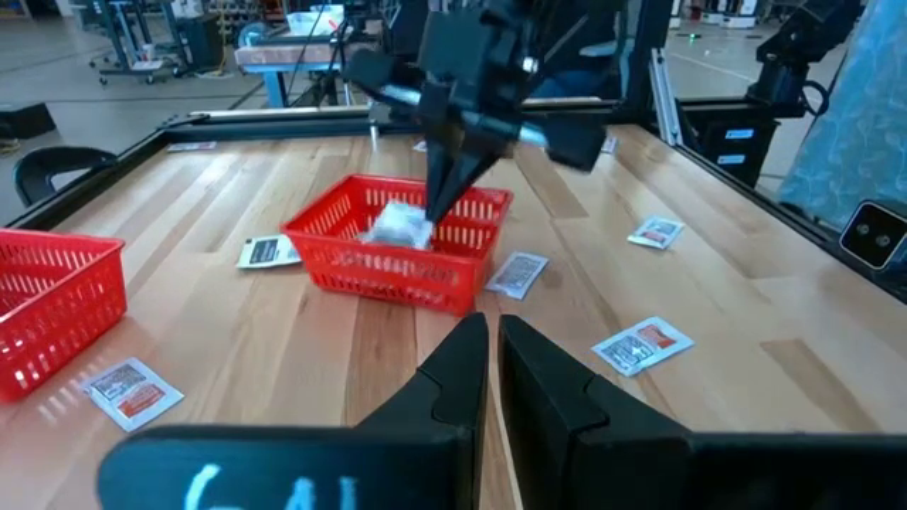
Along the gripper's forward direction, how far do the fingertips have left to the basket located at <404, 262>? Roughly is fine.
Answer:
20 centimeters
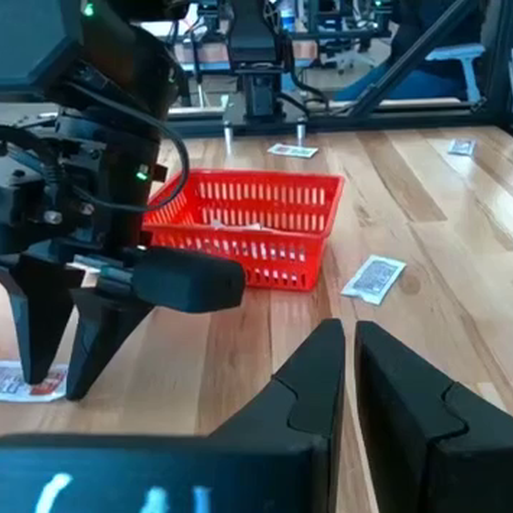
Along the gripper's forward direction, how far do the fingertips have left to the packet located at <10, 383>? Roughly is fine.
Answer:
15 centimeters
